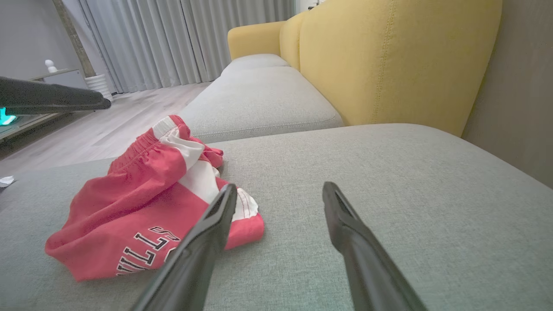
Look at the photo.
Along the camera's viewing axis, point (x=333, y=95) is 79.4 centimeters out.
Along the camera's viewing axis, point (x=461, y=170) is 27.3 centimeters out.
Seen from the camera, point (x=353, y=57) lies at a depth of 60.7 centimeters.
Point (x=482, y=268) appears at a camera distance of 16.5 centimeters.
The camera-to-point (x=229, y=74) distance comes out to 125.4 centimeters.
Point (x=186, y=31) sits 304.3 centimeters from the camera.
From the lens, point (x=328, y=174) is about 28.1 centimeters away.
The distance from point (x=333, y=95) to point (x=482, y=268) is 73.1 centimeters.
